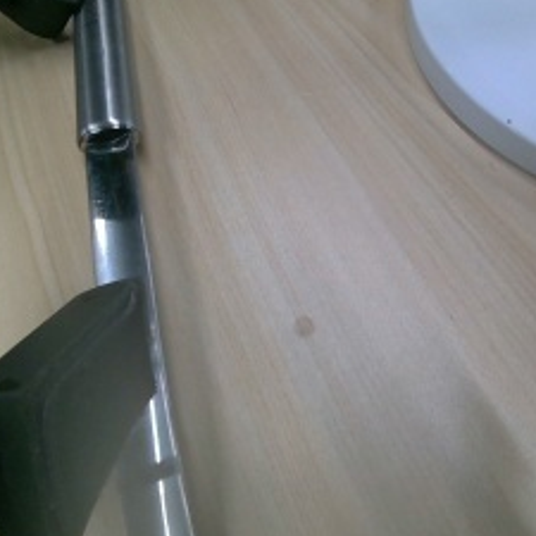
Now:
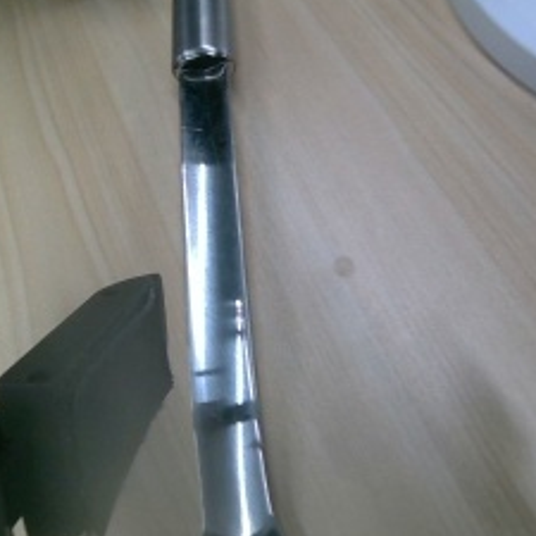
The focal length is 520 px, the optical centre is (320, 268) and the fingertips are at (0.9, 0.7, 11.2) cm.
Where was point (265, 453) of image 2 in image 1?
[192, 506]
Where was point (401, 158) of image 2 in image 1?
[364, 216]
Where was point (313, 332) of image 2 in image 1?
[271, 393]
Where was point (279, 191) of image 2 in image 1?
[243, 249]
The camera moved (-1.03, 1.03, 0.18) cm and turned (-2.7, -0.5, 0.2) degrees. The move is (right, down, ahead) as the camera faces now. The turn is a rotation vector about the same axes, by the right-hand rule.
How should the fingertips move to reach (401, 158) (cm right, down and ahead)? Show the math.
In image 1: (364, 216)
Lens distortion: small
Without the rotation = (364, 216) rotated by (2.7, 0.5, -0.2) degrees = (369, 191)
Disparity in y = 191 - 158 = 33 px
Pixels from centre = 191 - 268 = -77 px
Depth = (focal length * move down - pixels from centre * move ahead) / disparity = (520 * 1.03 - (-77) * 0.18) / 33 = (535.6 - (-13.86)) / 33 = 549.46 / 33 = 16.7 cm
Right of the camera = (x - centre x) * depth / focal length = (401 - 320) * 16.7 / 520 = 2.6 cm
Down from the camera = (y - centre y) * depth / focal length = (158 - 268) * 16.7 / 520 = -3.5 cm
Offset = (right, down, depth) - fingertips = (2.6, -3.5, 16.7) - (0.9, 0.7, 11.2) = (1.7, -4.2, 5.5) cm
Would closing now pinch that exact spot? no
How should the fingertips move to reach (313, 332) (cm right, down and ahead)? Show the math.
In image 1: (271, 393)
Lens distortion: small
Without the rotation = (271, 393) rotated by (2.7, 0.5, -0.2) degrees = (276, 367)
Disparity in x = 276 - 313 = -37 px
Pixels from centre = 276 - 320 = -44 px
Depth = (focal length * move right - pixels from centre * move ahead) / disparity = (520 * (-1.03) - (-44) * 0.18) / (-37) = (-535.6 - (-7.92)) / (-37) = -527.68 / (-37) = 14.3 cm
Right of the camera = (x - centre x) * depth / focal length = (313 - 320) * 14.3 / 520 = -0.2 cm
Down from the camera = (y - centre y) * depth / focal length = (332 - 268) * 14.3 / 520 = 1.8 cm
Offset = (right, down, depth) - fingertips = (-0.2, 1.8, 14.3) - (0.9, 0.7, 11.2) = (-1.1, 1.1, 3.1) cm
Would closing now pinch that exact spot? no
